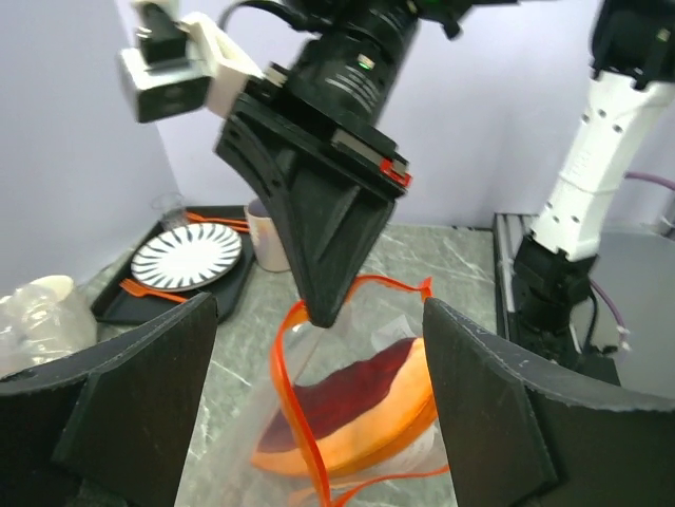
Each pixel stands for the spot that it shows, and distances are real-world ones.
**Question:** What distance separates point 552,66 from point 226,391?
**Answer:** approx 69.3 cm

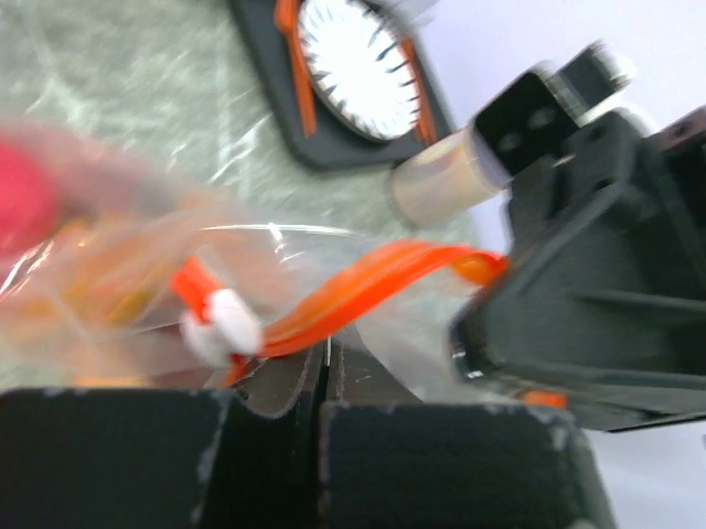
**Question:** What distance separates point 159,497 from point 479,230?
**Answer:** approx 67.3 cm

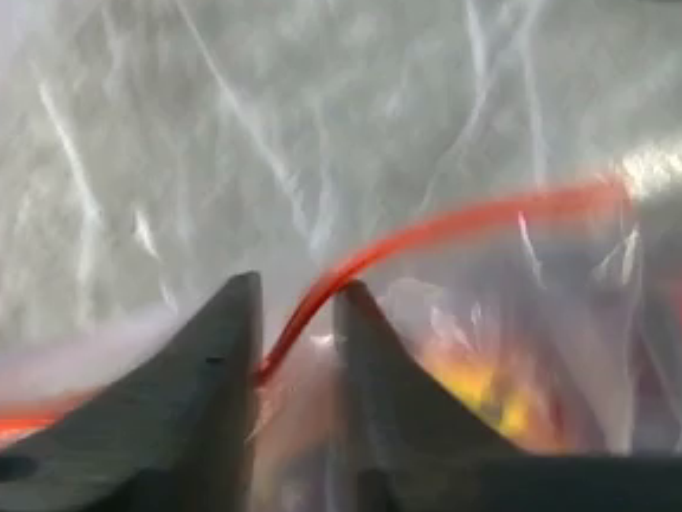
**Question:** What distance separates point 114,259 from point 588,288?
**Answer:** approx 25.2 cm

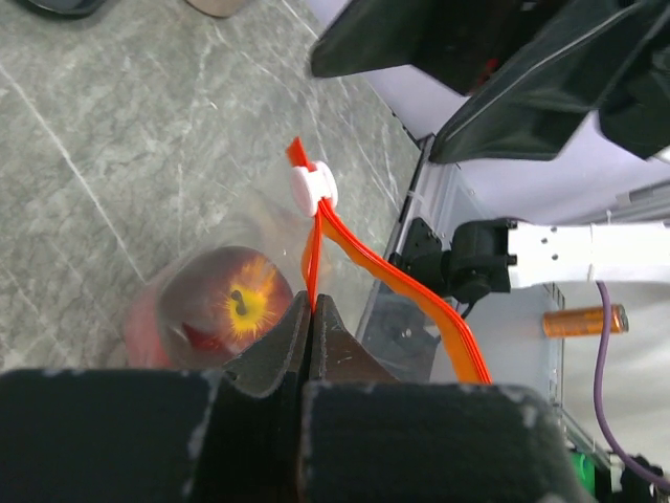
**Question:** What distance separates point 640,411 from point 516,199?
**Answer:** approx 66.1 cm

